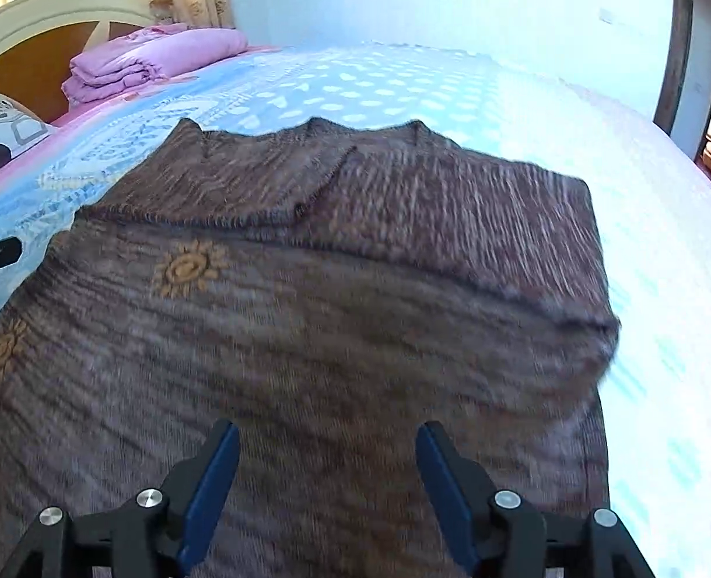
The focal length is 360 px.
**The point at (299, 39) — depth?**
189.7 cm.

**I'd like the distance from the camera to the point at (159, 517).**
5.7 cm.

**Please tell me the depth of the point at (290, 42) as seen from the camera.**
192.5 cm.

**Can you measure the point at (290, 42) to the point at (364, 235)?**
238.1 cm.

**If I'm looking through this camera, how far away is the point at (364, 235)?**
21.5 cm.

